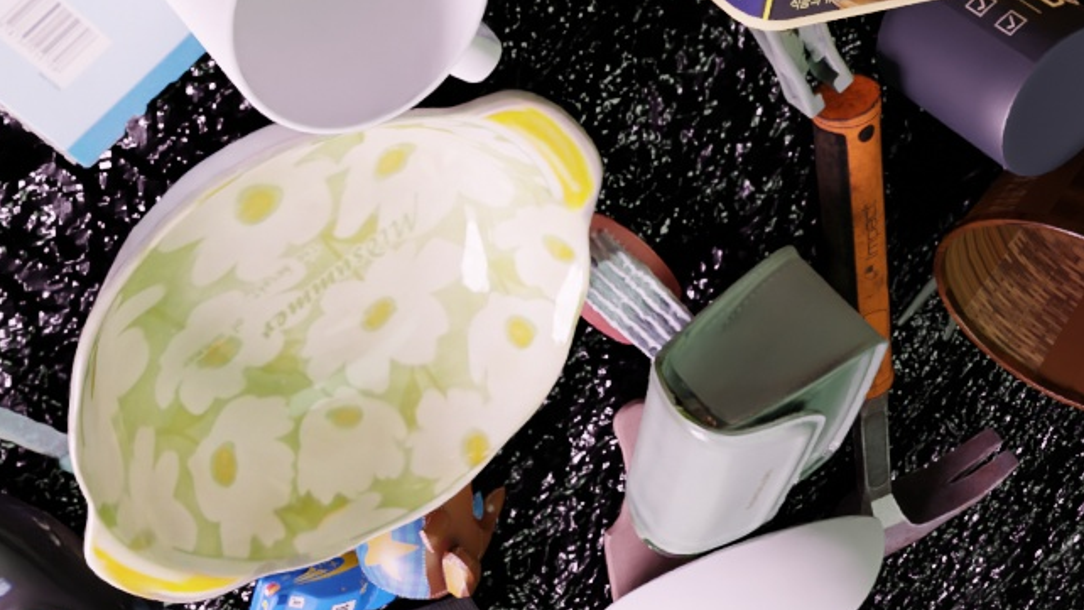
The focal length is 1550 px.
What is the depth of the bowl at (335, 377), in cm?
53.6
